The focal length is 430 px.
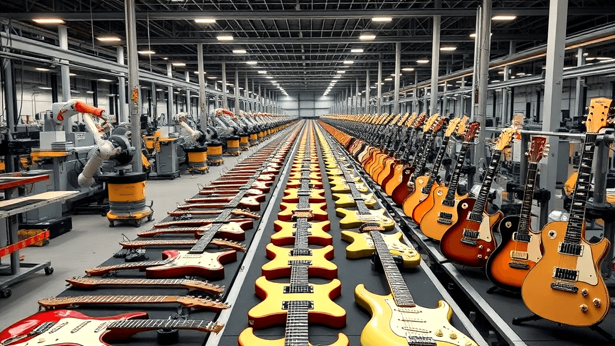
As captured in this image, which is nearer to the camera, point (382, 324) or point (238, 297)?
point (382, 324)

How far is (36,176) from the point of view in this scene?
4.78 meters

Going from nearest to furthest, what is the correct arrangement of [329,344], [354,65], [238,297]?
[329,344] → [238,297] → [354,65]

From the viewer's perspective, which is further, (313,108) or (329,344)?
(313,108)

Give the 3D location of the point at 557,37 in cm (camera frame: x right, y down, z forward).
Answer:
(293, -159, 500)

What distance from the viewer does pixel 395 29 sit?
1656cm

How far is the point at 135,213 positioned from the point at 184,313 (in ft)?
15.5

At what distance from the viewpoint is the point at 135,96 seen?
25.0ft

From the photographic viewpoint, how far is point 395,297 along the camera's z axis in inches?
101

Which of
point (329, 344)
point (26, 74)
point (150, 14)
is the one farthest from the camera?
point (26, 74)

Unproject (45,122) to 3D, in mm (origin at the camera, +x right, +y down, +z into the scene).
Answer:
(-4724, -906, 7688)

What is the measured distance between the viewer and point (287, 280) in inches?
117

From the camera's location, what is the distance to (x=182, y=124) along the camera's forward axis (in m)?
12.5

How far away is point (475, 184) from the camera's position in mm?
6270

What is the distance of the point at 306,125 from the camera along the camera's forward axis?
4512cm

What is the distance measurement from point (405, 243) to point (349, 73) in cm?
2962

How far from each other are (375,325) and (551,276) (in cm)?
124

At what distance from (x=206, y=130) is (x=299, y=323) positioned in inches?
520

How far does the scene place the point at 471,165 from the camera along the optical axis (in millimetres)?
5910

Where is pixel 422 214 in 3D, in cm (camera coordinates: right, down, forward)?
(133, 48, 493)

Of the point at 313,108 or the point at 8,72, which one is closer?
the point at 8,72

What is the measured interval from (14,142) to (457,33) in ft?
56.3

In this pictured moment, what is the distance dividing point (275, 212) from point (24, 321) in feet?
10.5
